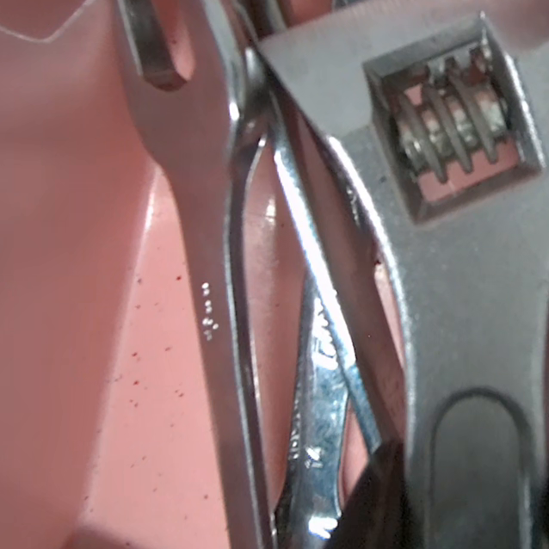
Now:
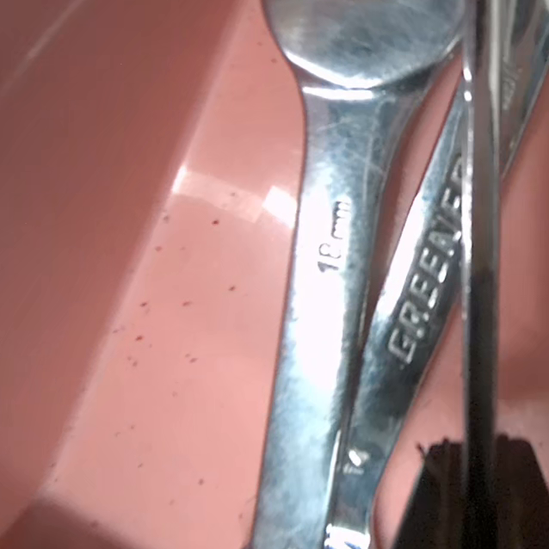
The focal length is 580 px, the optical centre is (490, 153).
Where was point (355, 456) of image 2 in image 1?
[313, 452]
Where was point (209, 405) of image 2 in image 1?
[200, 432]
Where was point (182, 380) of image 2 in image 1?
[175, 414]
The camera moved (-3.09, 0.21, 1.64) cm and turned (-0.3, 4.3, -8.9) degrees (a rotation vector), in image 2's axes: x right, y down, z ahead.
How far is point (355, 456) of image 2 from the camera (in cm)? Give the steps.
Same point in image 1: (313, 452)
Lens distortion: small, but non-square pixels can throw off triangulation
Estimated depth ≈ 11.0 cm
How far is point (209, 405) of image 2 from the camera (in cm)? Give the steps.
Same point in image 1: (200, 432)
Lens distortion: small, but non-square pixels can throw off triangulation
Estimated depth ≈ 11.1 cm
